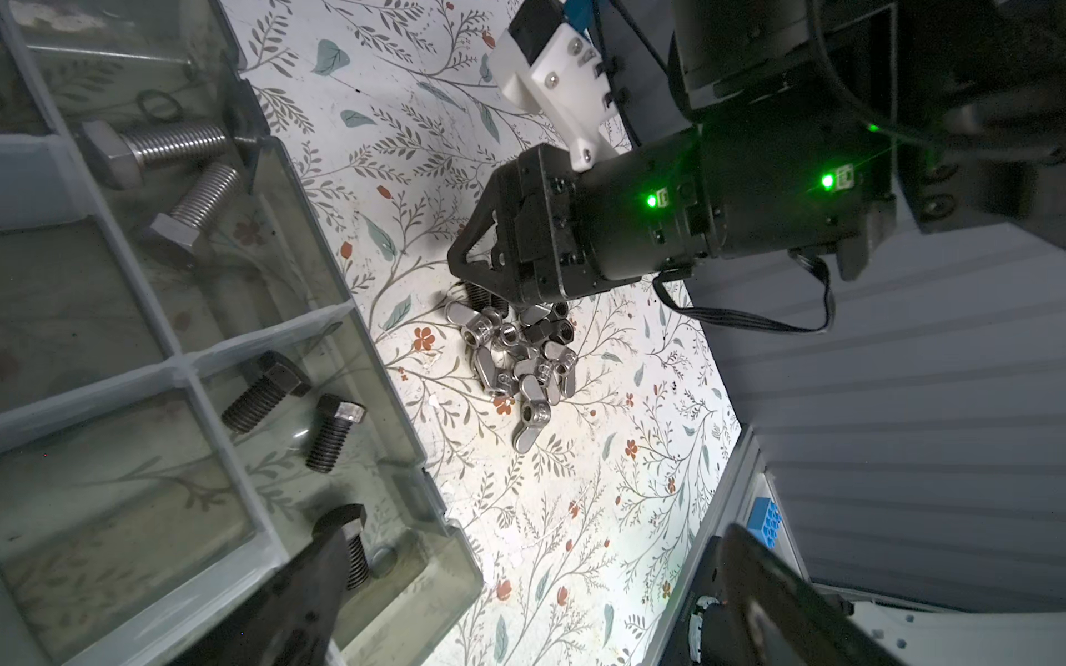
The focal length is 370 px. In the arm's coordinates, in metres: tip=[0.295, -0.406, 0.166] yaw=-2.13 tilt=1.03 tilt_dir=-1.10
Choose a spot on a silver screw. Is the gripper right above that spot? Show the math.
Silver screw: at (120, 154)
Spot straight below the gripper: (359, 519)
Offset right in the image: about -0.116 m
Offset up in the image: about 0.131 m
Image right, in the arm's axes = (cos(yaw), sin(yaw)) = (cos(-2.13), sin(-2.13)) = (-0.531, -0.848)
Image up, in the arm's axes = (-sin(yaw), cos(yaw)) = (0.848, -0.531)
Move = offset right * image right + offset up * image up = -0.116 * (-0.531, -0.848) + 0.131 * (0.848, -0.531) = (0.173, 0.029) m
Target = tip + move = (0.295, -0.406) + (0.173, 0.029) = (0.468, -0.377) m
Length of the move = sqrt(0.173^2 + 0.029^2) = 0.175 m
Lined up (within 0.02 m)? 0.175 >= 0.02, so no
